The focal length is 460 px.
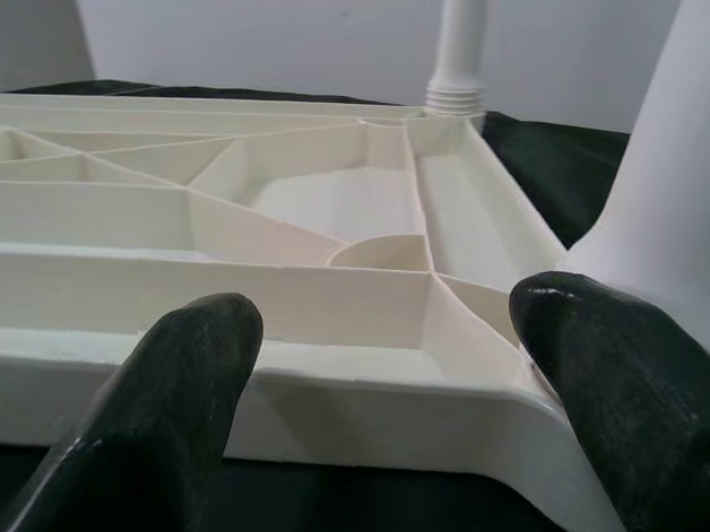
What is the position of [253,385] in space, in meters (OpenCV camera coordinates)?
(-0.024, 0.029, 0.110)

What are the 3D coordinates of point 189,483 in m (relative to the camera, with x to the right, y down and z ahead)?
(-0.023, 0.031, 0.064)

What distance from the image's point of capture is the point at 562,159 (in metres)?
0.361

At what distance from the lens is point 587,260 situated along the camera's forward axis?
103 mm

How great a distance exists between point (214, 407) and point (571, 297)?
6.5cm

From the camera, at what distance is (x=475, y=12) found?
37.6cm

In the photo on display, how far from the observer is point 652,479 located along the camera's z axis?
6.1 cm

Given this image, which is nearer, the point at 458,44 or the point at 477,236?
the point at 477,236

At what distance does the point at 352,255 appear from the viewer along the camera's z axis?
16.3cm

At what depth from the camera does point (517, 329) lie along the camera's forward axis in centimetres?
9.8

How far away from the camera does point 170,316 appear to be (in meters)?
0.076

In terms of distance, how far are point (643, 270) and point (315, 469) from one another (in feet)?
0.309

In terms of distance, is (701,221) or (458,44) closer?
(701,221)

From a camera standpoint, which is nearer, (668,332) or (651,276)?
(668,332)

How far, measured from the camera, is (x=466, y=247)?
0.767 ft

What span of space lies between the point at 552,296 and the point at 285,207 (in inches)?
8.13

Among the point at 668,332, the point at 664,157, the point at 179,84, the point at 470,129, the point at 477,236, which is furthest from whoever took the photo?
the point at 179,84

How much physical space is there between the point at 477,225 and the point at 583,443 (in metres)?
0.197

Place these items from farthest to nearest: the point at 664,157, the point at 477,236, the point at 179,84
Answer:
the point at 179,84 > the point at 477,236 > the point at 664,157

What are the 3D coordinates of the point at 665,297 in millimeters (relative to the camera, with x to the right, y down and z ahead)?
(62, 6, 91)

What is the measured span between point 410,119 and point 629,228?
0.310m

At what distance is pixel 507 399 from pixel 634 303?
0.040 meters

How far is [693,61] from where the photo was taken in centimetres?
8.2
